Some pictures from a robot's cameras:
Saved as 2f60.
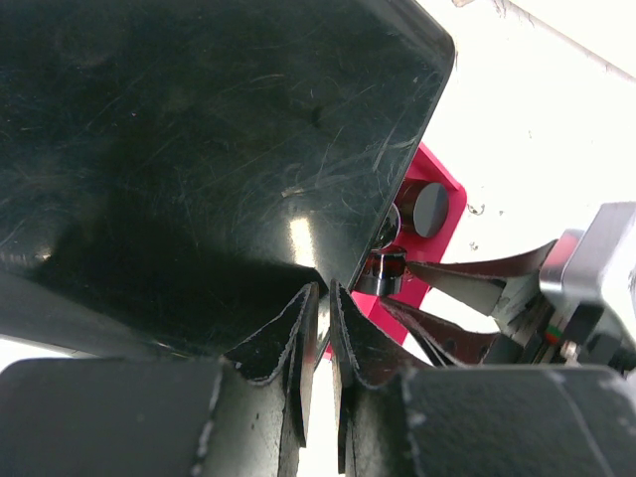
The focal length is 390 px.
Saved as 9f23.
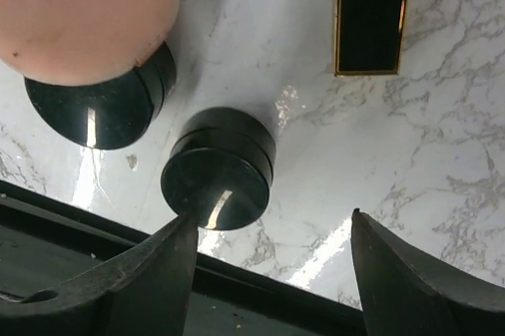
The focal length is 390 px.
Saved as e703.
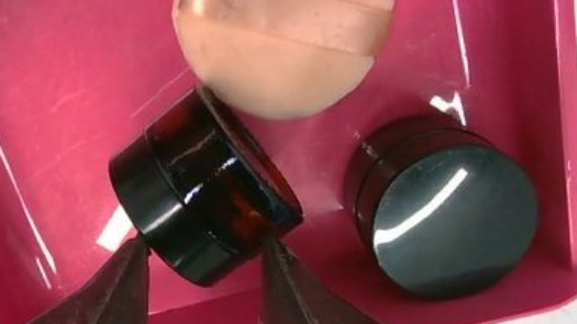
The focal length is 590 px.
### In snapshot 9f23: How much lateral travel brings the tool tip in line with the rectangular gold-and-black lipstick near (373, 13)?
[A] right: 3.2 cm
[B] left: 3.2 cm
A

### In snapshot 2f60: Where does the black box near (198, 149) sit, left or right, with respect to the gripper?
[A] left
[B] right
A

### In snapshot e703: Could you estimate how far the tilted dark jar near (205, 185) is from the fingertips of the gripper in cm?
1.9 cm

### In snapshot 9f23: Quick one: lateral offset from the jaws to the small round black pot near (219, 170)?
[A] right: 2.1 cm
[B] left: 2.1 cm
B

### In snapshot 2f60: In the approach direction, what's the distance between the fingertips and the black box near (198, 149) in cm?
3.1 cm

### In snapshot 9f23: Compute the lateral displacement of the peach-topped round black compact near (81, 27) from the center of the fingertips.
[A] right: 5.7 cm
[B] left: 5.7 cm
B

